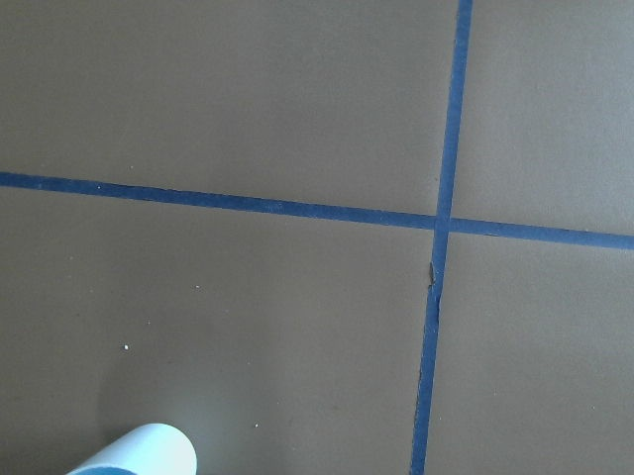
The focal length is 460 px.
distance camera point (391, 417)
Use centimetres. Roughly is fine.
Maybe 33 centimetres.

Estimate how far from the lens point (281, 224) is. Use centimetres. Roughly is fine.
Its depth is about 32 centimetres.

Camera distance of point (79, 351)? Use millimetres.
Its depth is about 323 millimetres.

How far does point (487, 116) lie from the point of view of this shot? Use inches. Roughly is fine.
About 13 inches from the camera.

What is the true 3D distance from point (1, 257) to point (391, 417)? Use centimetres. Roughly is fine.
approx 30 centimetres

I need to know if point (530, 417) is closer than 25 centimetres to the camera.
No

